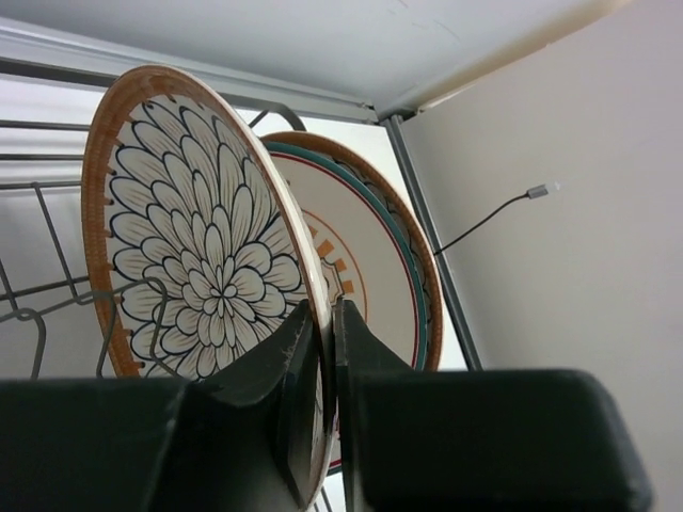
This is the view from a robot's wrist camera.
Question: What depth would a depth sensor at the camera report for the point at 81,482? Don't use digits.
Answer: three centimetres

Question: Guess how far the point at 648,305 is from the lens. Don't use digits.
Answer: seventy-four centimetres

Question: How far is the point at 282,283 from me, looking through this camera? Don't use digits.
Answer: twenty centimetres

Question: What distance separates the point at 421,56 from the camera? Don't use digits.
Answer: sixty-eight centimetres

Question: Let me know the depth of the point at 396,69. Don't use digits.
Answer: sixty-nine centimetres

Question: Is the point at 90,268 or the point at 363,46 the nearer one?
Answer: the point at 90,268

Question: Could you tell me how far apart the point at 363,46 and the point at 81,482 really are? Don't use digits.
Answer: sixty-one centimetres

